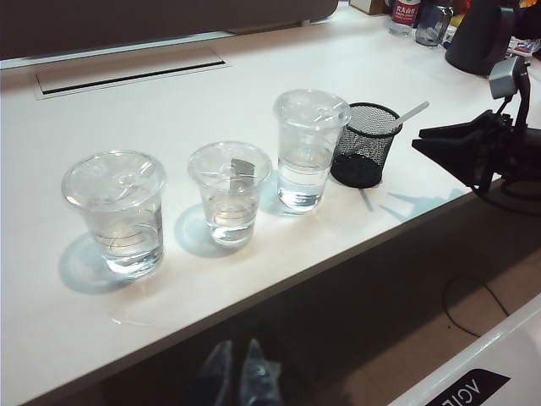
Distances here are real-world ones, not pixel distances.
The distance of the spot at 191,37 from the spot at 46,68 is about 340 mm.
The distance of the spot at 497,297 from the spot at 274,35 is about 1165 mm.
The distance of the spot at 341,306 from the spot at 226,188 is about 985 mm.
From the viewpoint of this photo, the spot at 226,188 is 416 mm away.
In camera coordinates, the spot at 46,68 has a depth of 785 mm.
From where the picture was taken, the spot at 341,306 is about 1291 mm away.
